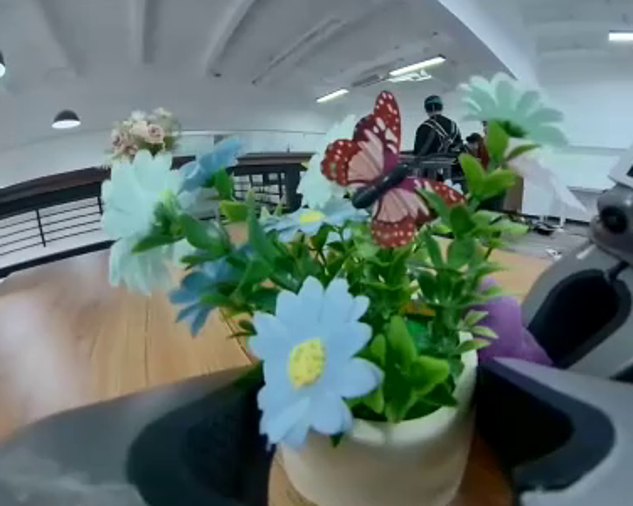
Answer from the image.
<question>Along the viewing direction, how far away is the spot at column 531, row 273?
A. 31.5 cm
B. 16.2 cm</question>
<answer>A</answer>
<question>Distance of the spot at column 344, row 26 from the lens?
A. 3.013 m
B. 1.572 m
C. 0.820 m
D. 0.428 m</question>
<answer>A</answer>
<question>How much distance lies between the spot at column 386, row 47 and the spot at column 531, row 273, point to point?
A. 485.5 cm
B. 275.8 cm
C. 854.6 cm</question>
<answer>A</answer>
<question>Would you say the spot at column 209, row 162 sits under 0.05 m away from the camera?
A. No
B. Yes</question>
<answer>A</answer>
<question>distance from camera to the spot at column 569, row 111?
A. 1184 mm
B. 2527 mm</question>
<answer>B</answer>
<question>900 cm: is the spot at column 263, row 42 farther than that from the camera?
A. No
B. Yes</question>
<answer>A</answer>
